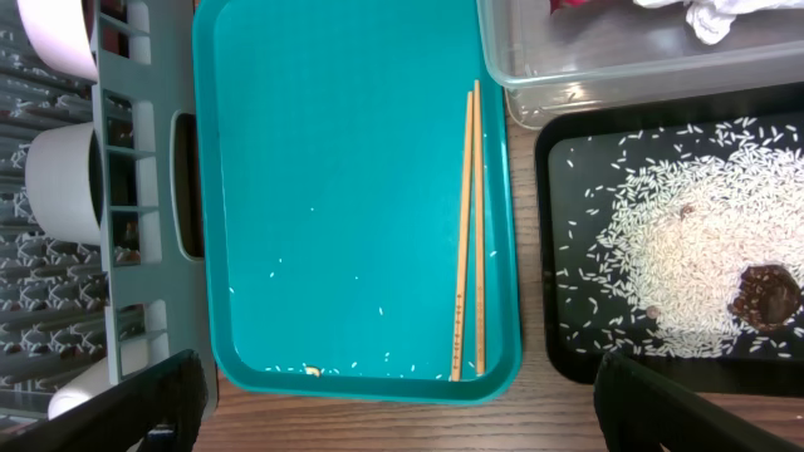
**Relative to my fingertips, how far to the side is the black tray at <738, 374>?**
Right by 0.228 meters.

**what's the forward distance to the black tray at <738, 374> from the fingertips along the gripper's axis**
About 0.136 meters.

**left or right of the jaws: the teal tray at <336, 79>**
Left.

**wrist cam: the black tray at <738, 374> above or below the jaws' center line, how far**
Down by 0.134 meters.

**Looking down the gripper's axis, how far ahead of the tips is the teal tray at <336, 79>?**
About 0.326 meters.

**Tell me whether the teal tray at <336, 79> is above or below the gripper axis in the wrist view, and how far.**
Up by 0.037 meters.

